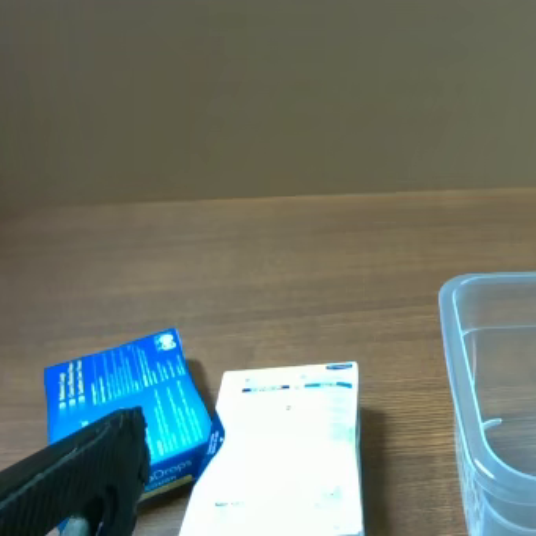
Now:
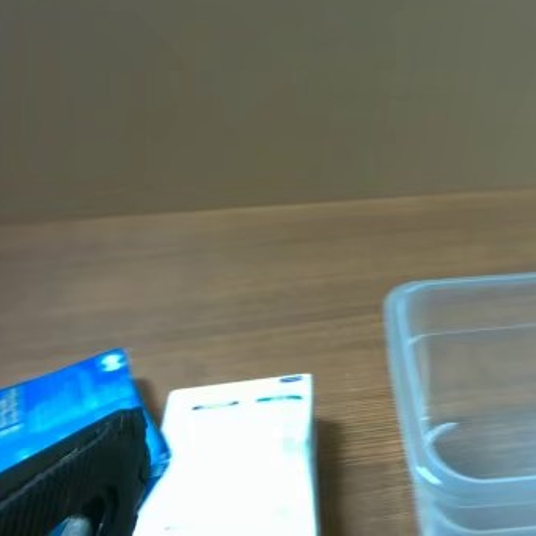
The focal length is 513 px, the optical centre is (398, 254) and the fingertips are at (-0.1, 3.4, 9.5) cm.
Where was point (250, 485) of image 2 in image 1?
[298, 469]
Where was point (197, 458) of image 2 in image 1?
[246, 439]
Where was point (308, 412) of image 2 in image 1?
[356, 400]
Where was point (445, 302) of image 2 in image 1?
[496, 297]
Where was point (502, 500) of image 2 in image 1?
out of view
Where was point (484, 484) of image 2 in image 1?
out of view
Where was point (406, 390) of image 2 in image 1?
[458, 383]
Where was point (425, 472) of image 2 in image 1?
[480, 466]
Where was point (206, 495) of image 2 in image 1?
[256, 476]
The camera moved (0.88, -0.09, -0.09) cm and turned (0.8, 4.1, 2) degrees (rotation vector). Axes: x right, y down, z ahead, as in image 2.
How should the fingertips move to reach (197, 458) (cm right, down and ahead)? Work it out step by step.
Same point in image 1: (246, 439)
Lens distortion: small, but the shift is too small to rely on once the turn is undone
Depth ≈ 25.1 cm
Right of the camera = (x - centre x) * depth / focal length = (197 - 398) * 25.1 / 513 = -9.8 cm
Down from the camera = (y - centre y) * depth / focal length = (458 - 254) * 25.1 / 513 = 10.0 cm
Offset = (right, down, depth) - fingertips = (-9.8, 10.0, 25.1) - (-0.1, 3.4, 9.5) = (-9.7, 6.6, 15.6) cm
Between the fingers? no
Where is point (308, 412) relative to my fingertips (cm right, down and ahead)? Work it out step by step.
Same point in image 1: (356, 400)
Lens distortion: small
With the camera's turn undone = (356, 400) rotated by (-0.8, -4.1, -2) degrees = (324, 411)
Disparity in x = 324 - 308 = 16 px
Pixels from centre = 324 - 398 = -74 px
Depth = (focal length * move right - pixels from centre * move ahead) / disparity = (513 * 0.88 - (-74) * (-0.09)) / 16 = (451.44 - 6.66) / 16 = 444.78 / 16 = 27.8 cm
Right of the camera = (x - centre x) * depth / focal length = (308 - 398) * 27.8 / 513 = -4.9 cm
Down from the camera = (y - centre y) * depth / focal length = (412 - 254) * 27.8 / 513 = 8.6 cm
Offset = (right, down, depth) - fingertips = (-4.9, 8.6, 27.8) - (-0.1, 3.4, 9.5) = (-4.8, 5.2, 18.3) cm
Between the fingers? no
